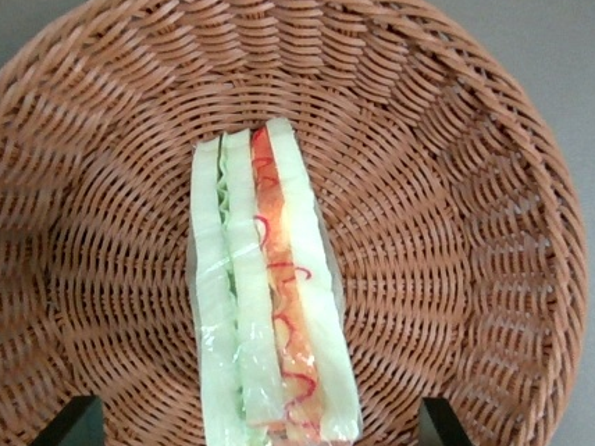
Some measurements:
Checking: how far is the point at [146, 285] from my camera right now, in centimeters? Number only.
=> 27.4
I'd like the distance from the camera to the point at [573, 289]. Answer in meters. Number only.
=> 0.233
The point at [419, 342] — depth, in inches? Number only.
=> 10.8
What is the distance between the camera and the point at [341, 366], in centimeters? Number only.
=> 17.8
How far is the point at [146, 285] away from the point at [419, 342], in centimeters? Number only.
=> 14.2
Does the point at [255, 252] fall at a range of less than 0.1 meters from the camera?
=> Nope
